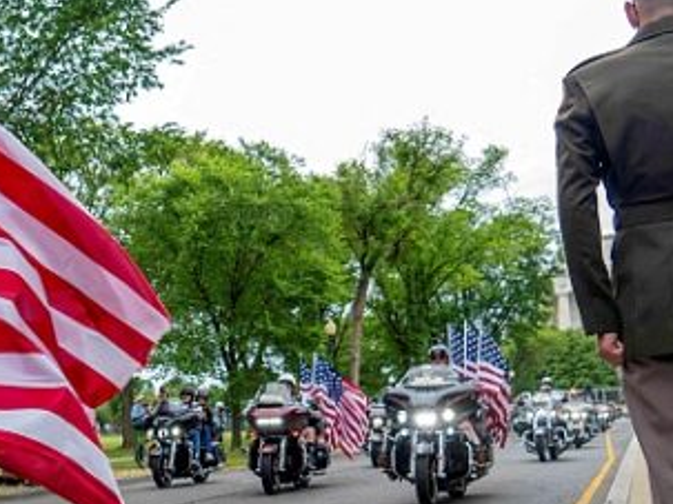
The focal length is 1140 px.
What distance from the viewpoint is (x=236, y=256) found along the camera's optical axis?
34726 mm

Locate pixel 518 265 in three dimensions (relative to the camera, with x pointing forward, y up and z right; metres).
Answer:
(79.27, -0.99, 11.89)

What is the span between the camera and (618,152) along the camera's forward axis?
13.3 feet

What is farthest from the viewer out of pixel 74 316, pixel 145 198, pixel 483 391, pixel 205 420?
pixel 145 198

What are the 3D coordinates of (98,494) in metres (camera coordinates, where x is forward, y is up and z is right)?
(2.89, -0.63, -0.62)

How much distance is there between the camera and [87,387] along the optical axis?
326 centimetres

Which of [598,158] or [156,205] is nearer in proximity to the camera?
[598,158]

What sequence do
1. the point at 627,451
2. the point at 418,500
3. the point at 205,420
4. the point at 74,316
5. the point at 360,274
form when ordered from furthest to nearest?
the point at 360,274
the point at 627,451
the point at 205,420
the point at 418,500
the point at 74,316

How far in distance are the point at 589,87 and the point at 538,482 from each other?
13934 millimetres

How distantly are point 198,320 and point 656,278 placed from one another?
1362 inches

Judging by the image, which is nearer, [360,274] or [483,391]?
[483,391]

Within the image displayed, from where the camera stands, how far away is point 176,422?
19.8 m

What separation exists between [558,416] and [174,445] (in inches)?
378

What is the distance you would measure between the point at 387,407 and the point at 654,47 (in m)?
10.4

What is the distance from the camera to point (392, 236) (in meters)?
52.0

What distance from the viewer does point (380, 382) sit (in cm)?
7737

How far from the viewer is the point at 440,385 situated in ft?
46.6

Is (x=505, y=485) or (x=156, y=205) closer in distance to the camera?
(x=505, y=485)

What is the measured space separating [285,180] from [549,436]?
15.6 meters

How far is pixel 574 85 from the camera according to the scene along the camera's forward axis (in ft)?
13.8

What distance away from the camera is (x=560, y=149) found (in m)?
4.19

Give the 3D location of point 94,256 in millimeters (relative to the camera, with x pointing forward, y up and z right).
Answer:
(3285, -11, -709)

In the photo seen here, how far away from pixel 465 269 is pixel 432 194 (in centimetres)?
800
